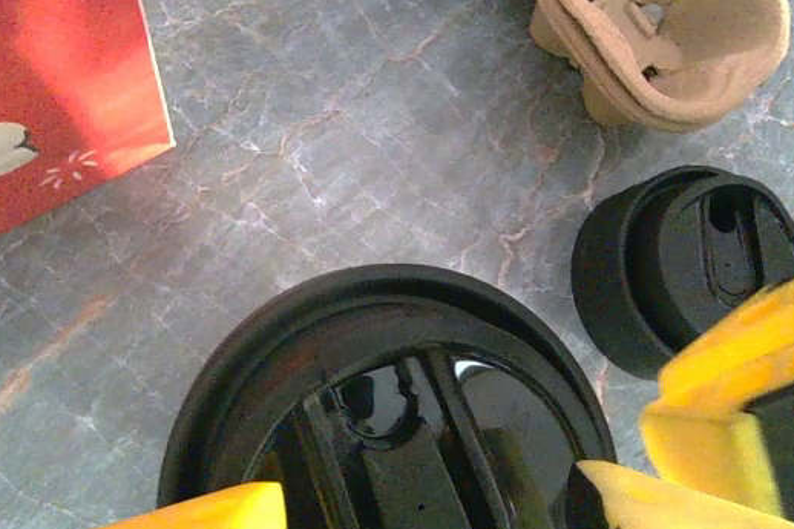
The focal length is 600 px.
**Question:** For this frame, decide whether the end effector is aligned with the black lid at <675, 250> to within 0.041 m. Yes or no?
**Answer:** No.

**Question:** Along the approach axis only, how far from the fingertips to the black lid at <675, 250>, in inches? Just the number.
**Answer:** 5.5

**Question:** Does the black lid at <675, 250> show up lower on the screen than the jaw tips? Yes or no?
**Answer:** No.

